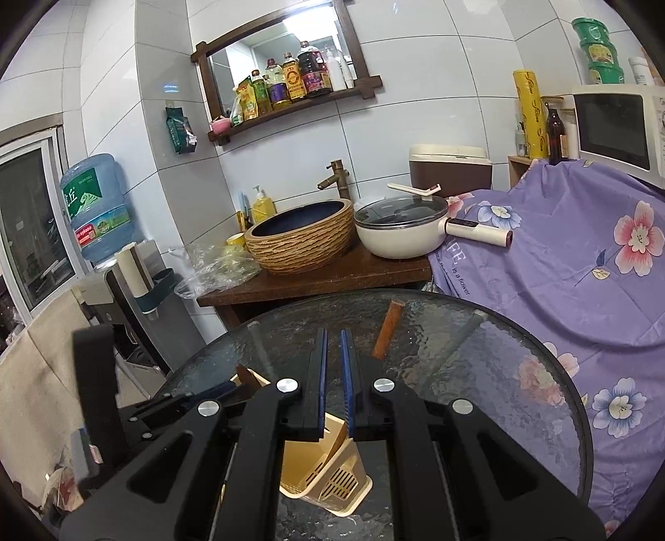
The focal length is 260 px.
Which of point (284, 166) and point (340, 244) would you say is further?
point (284, 166)

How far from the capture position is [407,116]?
2.814 feet

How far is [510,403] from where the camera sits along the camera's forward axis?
253 millimetres

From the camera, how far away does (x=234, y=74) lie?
2.826ft

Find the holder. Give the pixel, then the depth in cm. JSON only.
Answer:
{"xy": [328, 470], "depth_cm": 13.5}

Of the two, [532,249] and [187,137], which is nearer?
[532,249]

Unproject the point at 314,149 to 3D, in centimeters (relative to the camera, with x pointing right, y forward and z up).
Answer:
(-7.7, 98.4, 49.4)

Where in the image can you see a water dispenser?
(100,208)

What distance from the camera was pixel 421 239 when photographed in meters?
0.63

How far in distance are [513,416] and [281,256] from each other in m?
0.68

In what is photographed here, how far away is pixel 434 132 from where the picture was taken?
869 millimetres

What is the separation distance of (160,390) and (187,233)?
23.33 inches

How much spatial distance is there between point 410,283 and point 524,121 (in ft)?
2.61

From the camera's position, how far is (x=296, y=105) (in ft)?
2.69

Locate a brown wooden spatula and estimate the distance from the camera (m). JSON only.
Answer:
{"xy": [387, 329], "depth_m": 0.135}

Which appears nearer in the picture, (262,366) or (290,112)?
(262,366)

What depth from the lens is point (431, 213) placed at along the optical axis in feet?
2.05

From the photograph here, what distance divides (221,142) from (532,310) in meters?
1.29

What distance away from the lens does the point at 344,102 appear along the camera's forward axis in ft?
2.86

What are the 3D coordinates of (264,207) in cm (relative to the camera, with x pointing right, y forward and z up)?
(-29.6, 106.2, 26.2)
